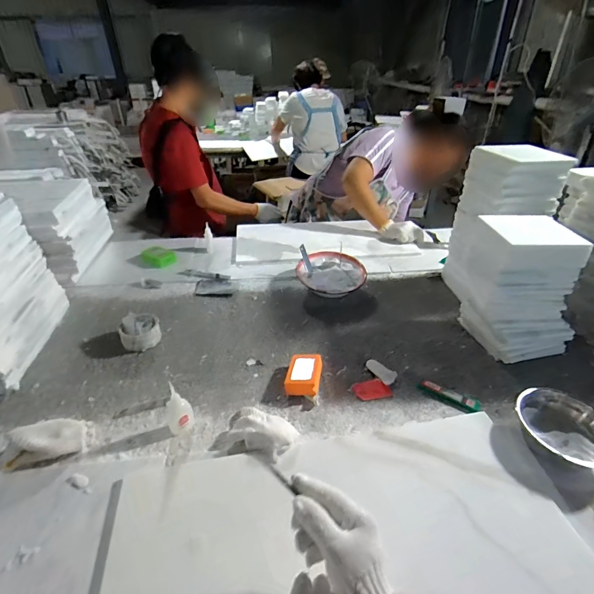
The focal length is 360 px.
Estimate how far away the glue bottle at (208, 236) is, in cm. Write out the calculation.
Endpoints: (207, 222), (210, 253)
Actual size ≈ 10.2 cm
Size in pixels = √((210 − 207)² + (253 − 222)²) = 31 px
Distance from the camera = focal length × actual size / size in pixels = 360 × 10.2 / 31 = 118.5 cm
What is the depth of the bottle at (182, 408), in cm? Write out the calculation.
Endpoints: (170, 381), (173, 435)
Actual size ≈ 9.2 cm
Size in pixels = √((173 − 170)² + (435 − 381)²) = 54 px
Distance from the camera = focal length × actual size / size in pixels = 360 × 9.2 / 54 = 61.3 cm
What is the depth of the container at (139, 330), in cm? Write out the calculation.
Endpoints: (118, 332), (161, 332)
Actual size ≈ 10.0 cm
Size in pixels = 161 − 118 = 43 px
Distance from the camera = focal length × actual size / size in pixels = 360 × 10.0 / 43 = 83.7 cm
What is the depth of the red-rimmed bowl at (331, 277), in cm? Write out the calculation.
Endpoints: (296, 274), (367, 274)
Actual size ≈ 20.3 cm
Size in pixels = 367 − 296 = 71 px
Distance from the camera = focal length × actual size / size in pixels = 360 × 20.3 / 71 = 102.9 cm
